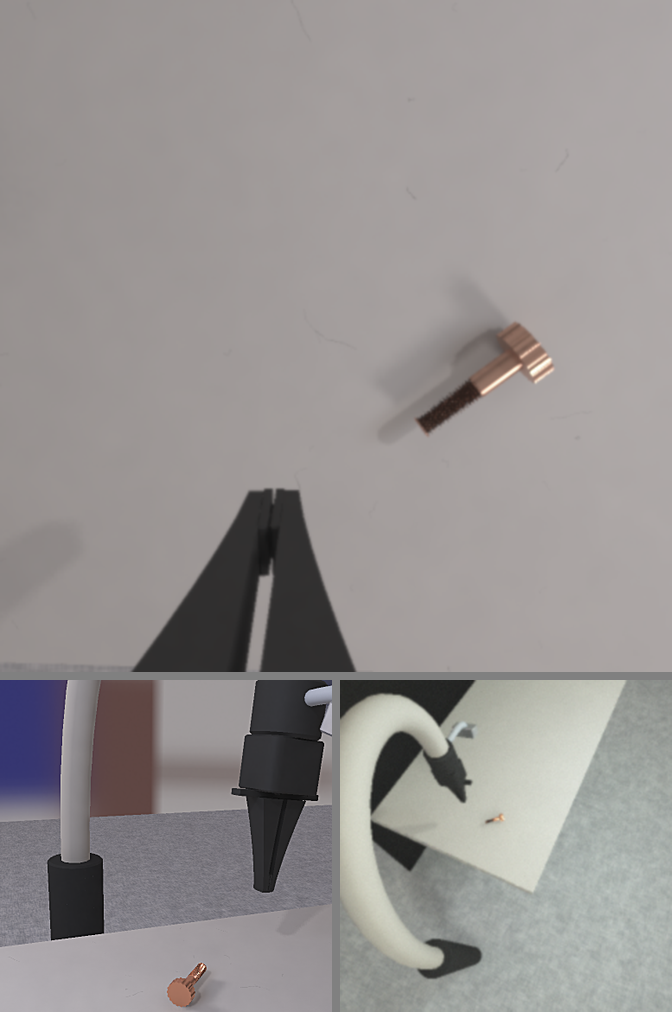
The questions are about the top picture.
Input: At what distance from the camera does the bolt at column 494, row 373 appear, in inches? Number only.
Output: 9.4
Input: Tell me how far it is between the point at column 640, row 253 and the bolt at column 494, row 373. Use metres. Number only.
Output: 0.081
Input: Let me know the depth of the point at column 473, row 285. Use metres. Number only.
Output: 0.244
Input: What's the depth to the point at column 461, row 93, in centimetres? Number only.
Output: 22.5
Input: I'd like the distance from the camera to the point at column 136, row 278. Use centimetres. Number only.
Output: 22.6
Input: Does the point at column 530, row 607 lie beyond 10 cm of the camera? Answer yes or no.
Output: yes
